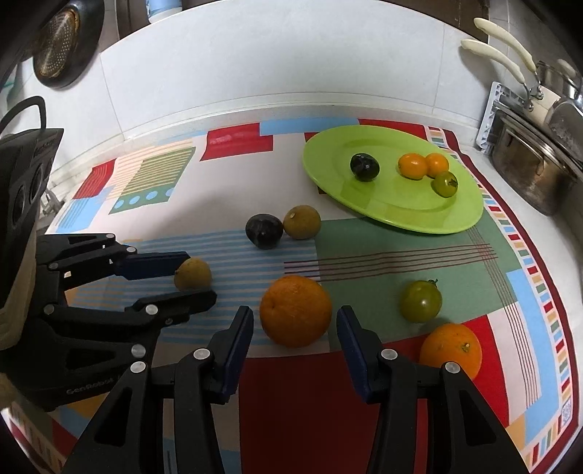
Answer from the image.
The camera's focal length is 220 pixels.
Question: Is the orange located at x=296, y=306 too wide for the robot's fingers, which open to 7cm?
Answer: No.

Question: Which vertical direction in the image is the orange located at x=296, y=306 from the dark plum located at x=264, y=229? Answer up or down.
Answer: down

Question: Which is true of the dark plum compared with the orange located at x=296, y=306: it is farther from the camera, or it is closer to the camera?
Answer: farther

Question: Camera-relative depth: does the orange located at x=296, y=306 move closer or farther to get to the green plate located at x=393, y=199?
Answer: farther

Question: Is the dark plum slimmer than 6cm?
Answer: Yes.

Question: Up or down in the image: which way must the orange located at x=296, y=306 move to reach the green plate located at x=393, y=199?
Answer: up

